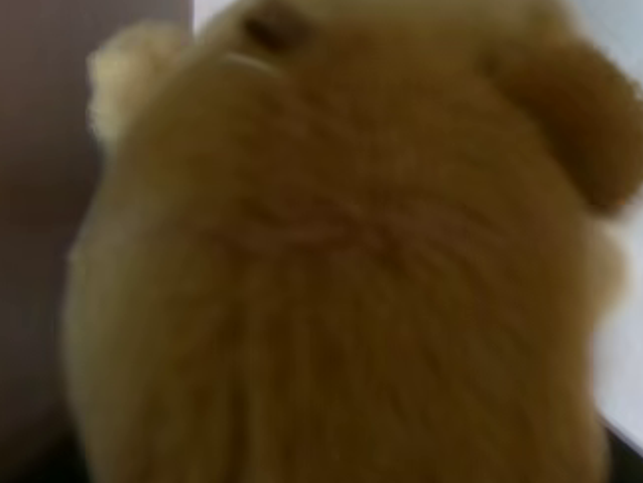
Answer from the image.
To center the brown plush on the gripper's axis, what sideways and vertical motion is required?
Correction is 0.002 metres right and 0.038 metres up.

